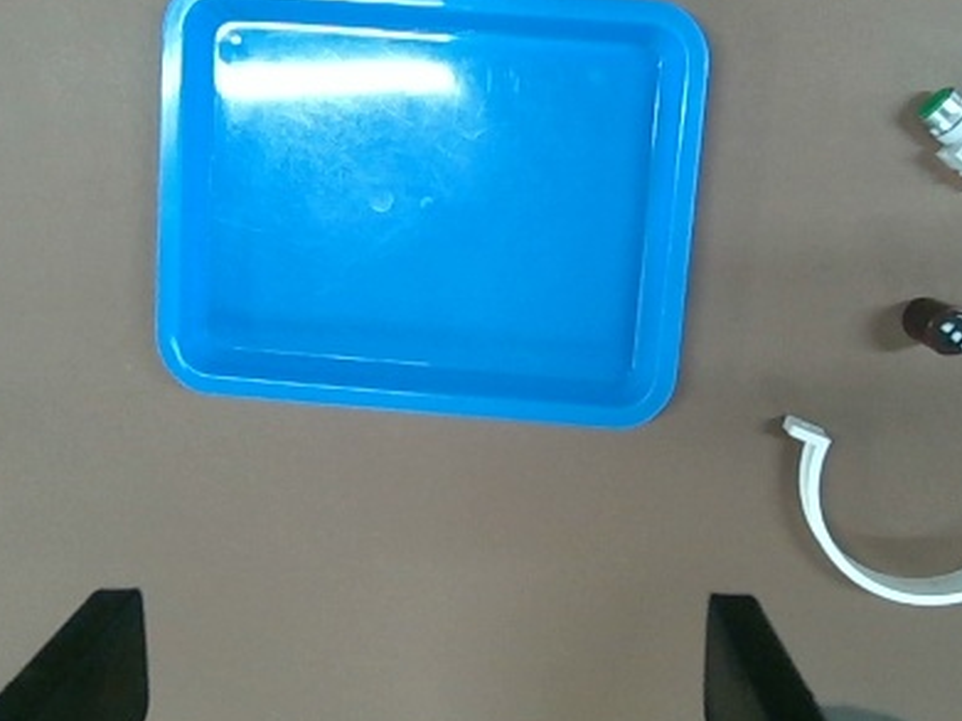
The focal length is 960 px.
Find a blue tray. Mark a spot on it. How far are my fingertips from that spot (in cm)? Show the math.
Where the fingertips would meet: pixel (425, 649), depth ≈ 16.4 cm
Blue tray: pixel (431, 185), depth ≈ 61.3 cm
Ahead = object depth - fingertip depth = 61.3 - 16.4 = 44.9 cm
Right of the fingertips ≈ -2.4 cm
Down from the fingertips ≈ -12.8 cm
Total distance = √(ahead² + right² + down²) = √(44.9² + (-2.4)² + (-12.8)²) = 46.8 cm
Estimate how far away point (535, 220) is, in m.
0.612
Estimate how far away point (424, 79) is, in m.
0.603
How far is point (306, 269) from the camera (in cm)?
62.5
